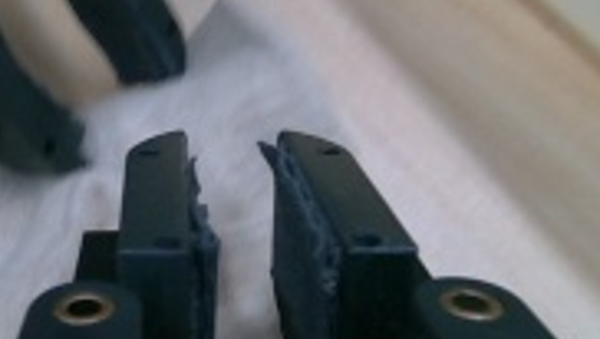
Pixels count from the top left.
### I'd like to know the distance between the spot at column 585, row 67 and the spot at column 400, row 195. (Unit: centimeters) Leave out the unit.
6.0

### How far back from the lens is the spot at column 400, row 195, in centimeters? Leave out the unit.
16.5

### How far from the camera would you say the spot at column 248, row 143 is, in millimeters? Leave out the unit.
157

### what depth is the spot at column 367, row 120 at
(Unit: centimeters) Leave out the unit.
17.5

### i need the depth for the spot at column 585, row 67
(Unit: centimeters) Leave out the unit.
18.7

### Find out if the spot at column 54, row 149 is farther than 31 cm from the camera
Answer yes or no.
no

